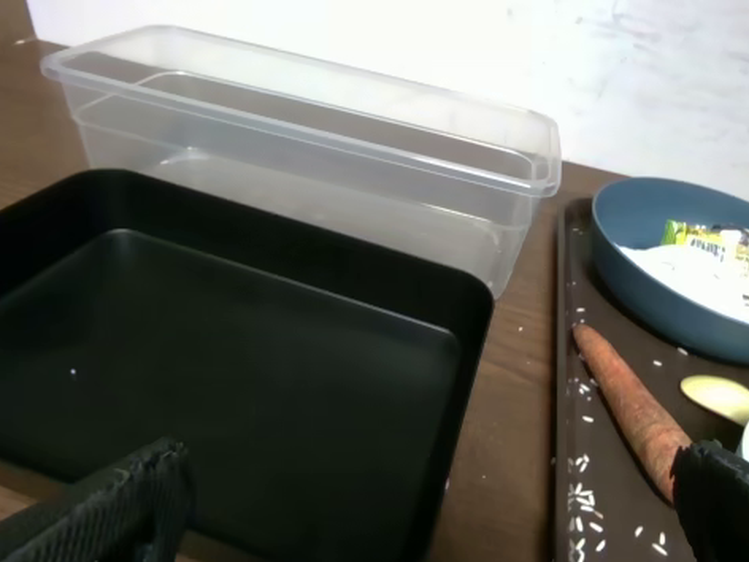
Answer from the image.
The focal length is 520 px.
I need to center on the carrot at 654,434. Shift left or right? right
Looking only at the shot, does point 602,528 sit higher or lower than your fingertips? lower
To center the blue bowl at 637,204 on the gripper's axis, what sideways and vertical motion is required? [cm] 17 cm to the right, 6 cm down
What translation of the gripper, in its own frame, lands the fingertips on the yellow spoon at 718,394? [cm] 17 cm to the right, 12 cm down, 18 cm forward
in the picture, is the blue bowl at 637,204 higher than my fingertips yes
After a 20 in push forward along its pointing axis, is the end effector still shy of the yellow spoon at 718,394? no
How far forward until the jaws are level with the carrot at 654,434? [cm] 13 cm
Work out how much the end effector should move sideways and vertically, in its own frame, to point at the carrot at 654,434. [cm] 11 cm to the right, 11 cm down
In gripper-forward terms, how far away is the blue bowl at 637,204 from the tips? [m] 0.36 m
